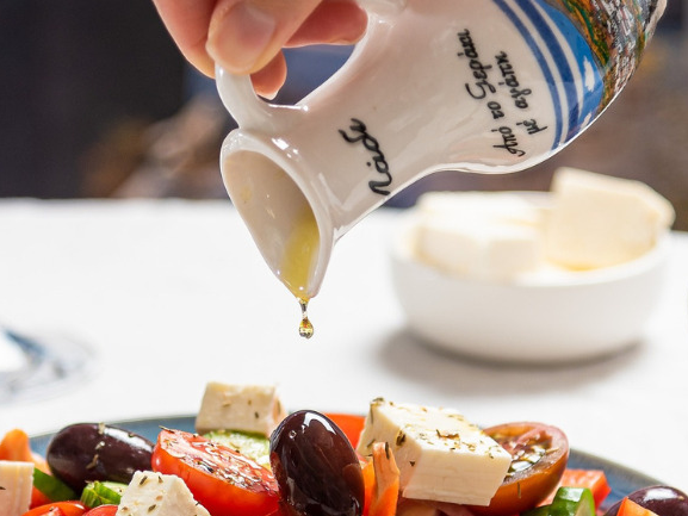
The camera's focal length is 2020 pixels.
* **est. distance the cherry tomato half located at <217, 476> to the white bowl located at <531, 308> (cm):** 26.9
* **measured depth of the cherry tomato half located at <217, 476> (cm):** 58.9
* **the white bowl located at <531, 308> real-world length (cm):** 10.3
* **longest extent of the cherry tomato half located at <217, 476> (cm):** 4.0
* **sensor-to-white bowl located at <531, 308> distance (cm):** 81.8
